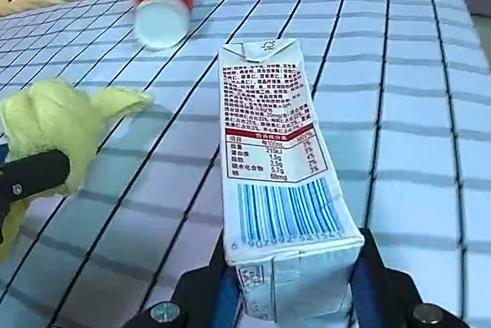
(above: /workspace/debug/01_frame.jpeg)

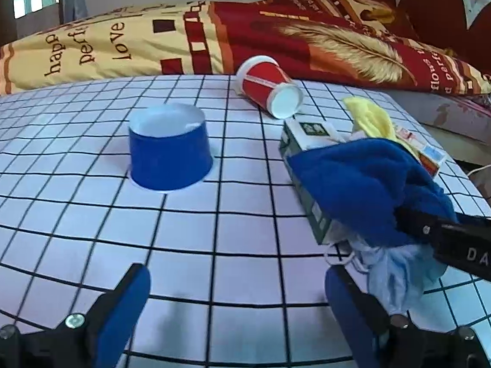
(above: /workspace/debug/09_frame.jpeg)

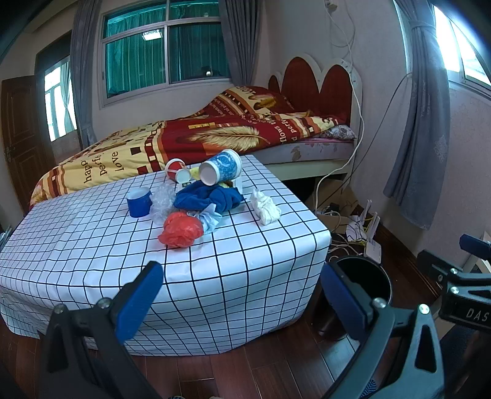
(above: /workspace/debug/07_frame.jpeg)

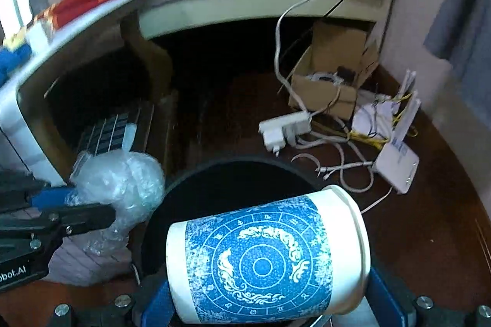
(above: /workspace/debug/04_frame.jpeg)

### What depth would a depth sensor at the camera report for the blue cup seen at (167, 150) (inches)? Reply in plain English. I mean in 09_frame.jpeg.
The blue cup seen at (167, 150) sits about 7.9 inches away.

